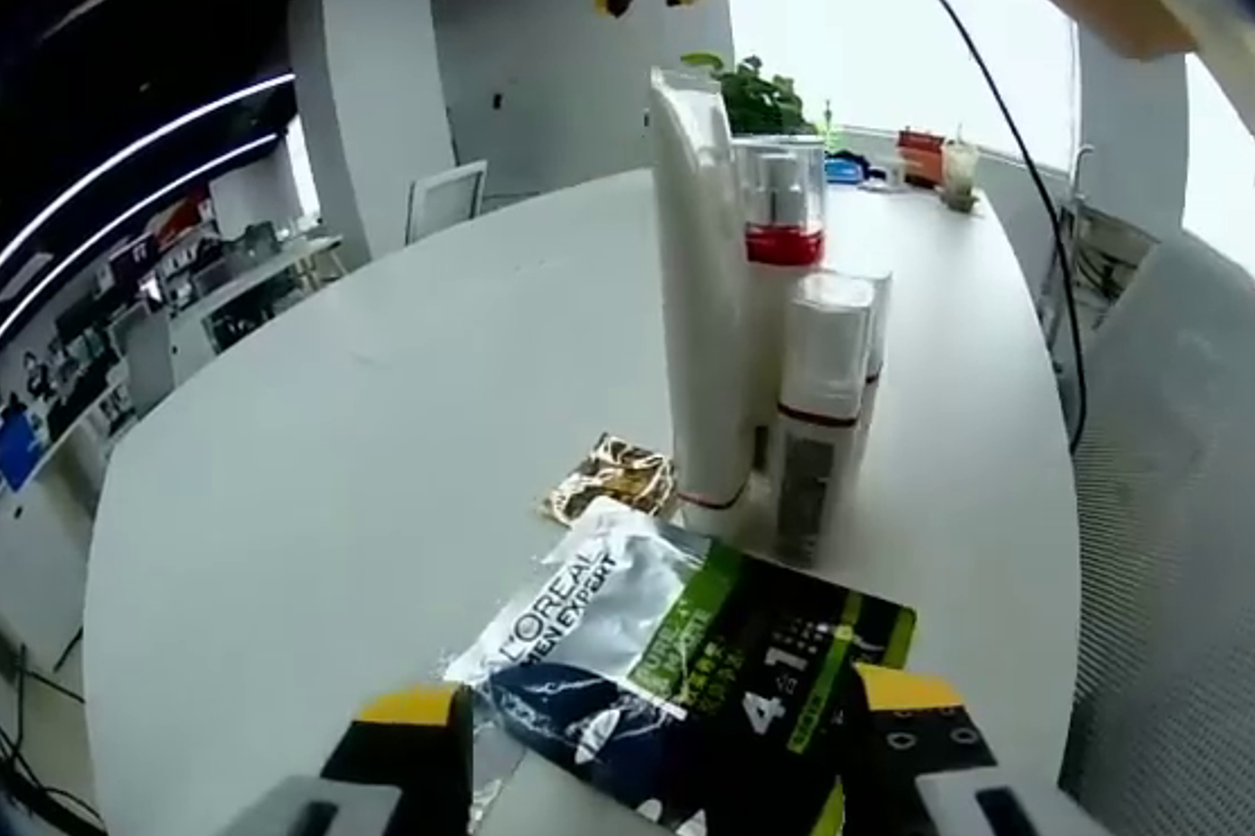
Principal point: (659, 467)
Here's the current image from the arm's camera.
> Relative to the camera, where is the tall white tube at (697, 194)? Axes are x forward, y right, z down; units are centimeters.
(12.2, 1.2, -7.6)
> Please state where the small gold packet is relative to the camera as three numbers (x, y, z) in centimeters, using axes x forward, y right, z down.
(25.6, -1.5, 0.8)
